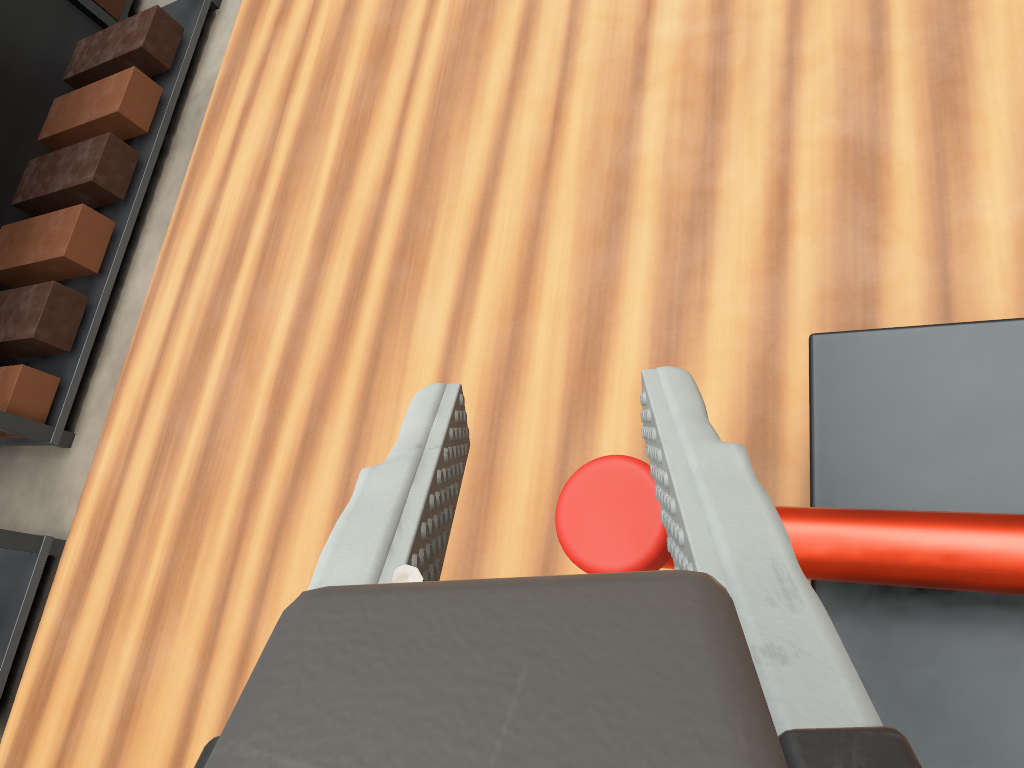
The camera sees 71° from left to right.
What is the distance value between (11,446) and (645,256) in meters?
2.431

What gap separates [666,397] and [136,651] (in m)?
0.522

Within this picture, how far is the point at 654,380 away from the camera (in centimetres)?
15.6

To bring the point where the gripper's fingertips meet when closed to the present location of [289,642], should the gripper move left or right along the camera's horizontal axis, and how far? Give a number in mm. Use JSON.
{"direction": "left", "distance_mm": 24}

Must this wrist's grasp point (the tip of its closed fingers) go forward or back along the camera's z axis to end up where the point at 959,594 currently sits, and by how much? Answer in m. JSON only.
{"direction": "forward", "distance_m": 0.047}

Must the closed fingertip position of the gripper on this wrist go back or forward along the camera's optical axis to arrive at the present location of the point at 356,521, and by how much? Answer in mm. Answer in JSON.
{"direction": "back", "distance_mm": 52}

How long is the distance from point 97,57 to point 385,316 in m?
2.611

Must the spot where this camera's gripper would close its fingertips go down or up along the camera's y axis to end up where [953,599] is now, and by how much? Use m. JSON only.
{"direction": "down", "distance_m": 0.059}

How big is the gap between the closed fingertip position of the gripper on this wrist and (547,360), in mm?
279

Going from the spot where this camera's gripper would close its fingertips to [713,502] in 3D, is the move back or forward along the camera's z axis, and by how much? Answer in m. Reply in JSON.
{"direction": "back", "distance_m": 0.058}

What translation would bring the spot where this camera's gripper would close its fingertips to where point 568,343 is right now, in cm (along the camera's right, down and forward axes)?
(2.5, -3.1, 27.5)

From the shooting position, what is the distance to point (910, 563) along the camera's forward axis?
19.9 cm

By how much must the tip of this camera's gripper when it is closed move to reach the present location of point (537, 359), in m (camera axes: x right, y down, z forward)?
(0.006, -0.021, 0.282)

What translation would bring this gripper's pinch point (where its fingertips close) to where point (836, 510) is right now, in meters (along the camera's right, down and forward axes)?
(0.087, 0.032, 0.046)

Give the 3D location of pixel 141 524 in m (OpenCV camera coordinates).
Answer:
(-0.294, 0.112, 0.571)

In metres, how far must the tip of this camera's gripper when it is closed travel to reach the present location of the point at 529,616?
0.123

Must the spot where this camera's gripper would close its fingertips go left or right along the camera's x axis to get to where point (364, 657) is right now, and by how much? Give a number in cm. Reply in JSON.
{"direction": "left", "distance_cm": 1.9}

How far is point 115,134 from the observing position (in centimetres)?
238.7

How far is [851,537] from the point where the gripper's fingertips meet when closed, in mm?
103

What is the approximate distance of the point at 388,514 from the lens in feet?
0.382
